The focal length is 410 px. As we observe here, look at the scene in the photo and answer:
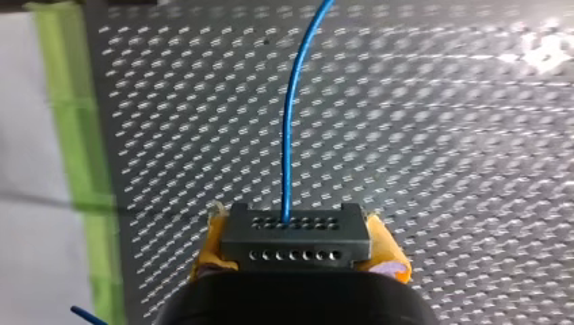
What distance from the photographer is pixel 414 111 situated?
1.161 feet

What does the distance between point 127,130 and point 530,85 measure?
366 millimetres

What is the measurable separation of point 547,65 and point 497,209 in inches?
5.00

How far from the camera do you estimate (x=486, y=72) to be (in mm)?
334

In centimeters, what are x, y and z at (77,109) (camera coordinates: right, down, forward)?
(-21.2, -6.5, 41.2)

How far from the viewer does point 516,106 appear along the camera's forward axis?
338mm

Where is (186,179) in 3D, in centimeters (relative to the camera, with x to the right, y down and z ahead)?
(-10.5, 0.6, 41.6)

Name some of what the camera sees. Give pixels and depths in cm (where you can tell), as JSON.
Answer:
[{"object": "perforated table", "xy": [440, 136], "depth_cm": 35.7}, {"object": "blue cable", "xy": [290, 122]}, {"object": "grey connector", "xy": [297, 252], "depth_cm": 10.9}]

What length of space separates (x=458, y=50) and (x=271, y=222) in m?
0.282

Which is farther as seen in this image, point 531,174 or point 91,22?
point 91,22

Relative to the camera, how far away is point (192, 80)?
0.381 metres

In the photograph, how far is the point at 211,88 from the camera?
0.380m

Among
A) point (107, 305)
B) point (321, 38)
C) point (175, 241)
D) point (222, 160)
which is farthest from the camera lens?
point (107, 305)

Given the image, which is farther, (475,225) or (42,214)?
(42,214)

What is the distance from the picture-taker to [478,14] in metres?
0.322

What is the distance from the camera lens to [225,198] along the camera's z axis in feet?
1.361

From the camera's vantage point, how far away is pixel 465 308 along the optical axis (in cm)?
40.7

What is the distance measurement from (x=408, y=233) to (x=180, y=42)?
0.277 m
